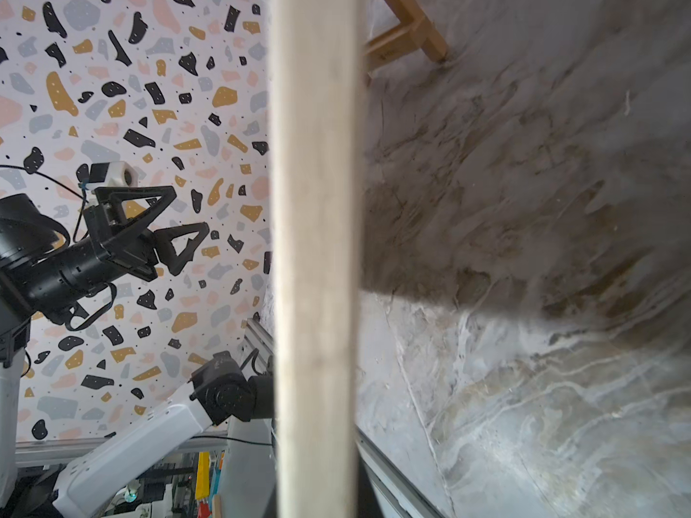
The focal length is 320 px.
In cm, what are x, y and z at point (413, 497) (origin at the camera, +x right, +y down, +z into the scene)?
(6.1, 20.2, 29.7)

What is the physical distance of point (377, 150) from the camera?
0.446 m

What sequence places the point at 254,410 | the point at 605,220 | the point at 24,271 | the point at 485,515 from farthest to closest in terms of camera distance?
the point at 254,410 > the point at 24,271 > the point at 485,515 > the point at 605,220

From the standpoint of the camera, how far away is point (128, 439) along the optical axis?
41.2cm

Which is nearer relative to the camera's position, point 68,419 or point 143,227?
point 143,227

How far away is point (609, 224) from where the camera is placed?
214 mm

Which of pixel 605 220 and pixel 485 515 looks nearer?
pixel 605 220

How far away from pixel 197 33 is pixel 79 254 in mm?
578

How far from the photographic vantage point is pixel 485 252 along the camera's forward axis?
28.2 cm

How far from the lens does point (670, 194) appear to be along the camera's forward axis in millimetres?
194

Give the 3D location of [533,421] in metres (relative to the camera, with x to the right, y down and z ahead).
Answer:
(0.126, 0.103, 0.228)

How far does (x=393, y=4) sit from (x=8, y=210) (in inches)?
17.92

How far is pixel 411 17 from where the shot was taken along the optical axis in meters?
0.348

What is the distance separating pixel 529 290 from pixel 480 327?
0.151ft

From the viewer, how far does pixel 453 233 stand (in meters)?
0.313

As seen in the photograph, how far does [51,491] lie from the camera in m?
0.370

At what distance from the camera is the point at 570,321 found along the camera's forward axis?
221 mm

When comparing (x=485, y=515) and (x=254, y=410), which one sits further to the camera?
(x=254, y=410)

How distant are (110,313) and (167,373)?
0.179m

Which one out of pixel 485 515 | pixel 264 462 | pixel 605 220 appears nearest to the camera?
pixel 605 220

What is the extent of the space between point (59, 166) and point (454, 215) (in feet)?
2.430

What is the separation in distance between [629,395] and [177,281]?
76.6cm

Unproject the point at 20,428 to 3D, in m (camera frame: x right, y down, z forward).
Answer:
(-0.657, 0.318, 0.596)
